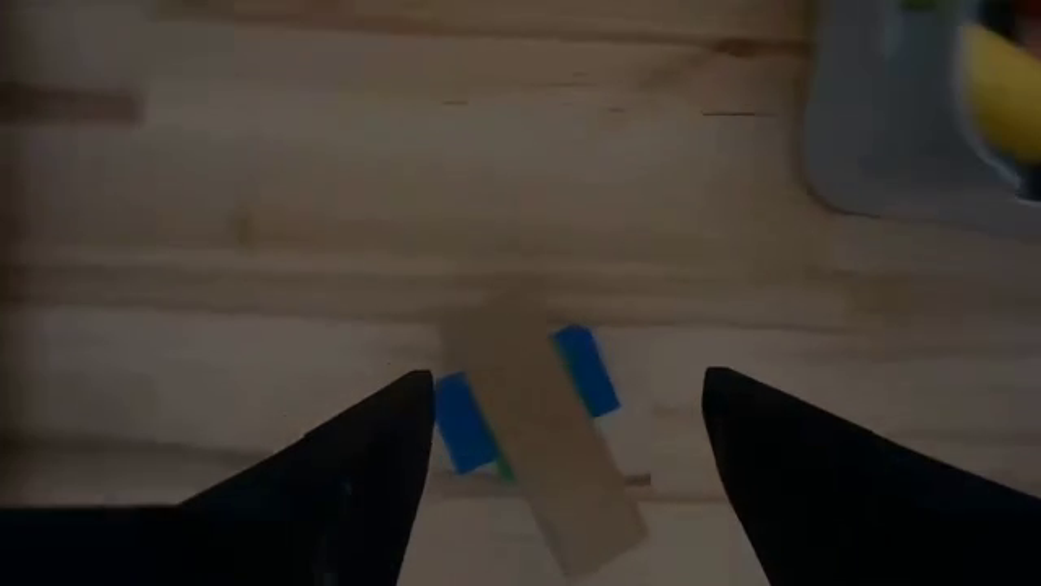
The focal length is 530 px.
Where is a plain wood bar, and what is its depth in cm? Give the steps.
Position in the image: (545, 430)
Edges: (505, 454), (584, 412)
Apparent size = √((584 − 505)² + (454 − 412)²) = 89 px
Physical size ≈ 2.4 cm
Distance = focal length × physical size / apparent size = 530 × 2.4 / 89 = 14.3 cm
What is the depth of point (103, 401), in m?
0.20
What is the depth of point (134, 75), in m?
0.20
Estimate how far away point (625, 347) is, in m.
0.21
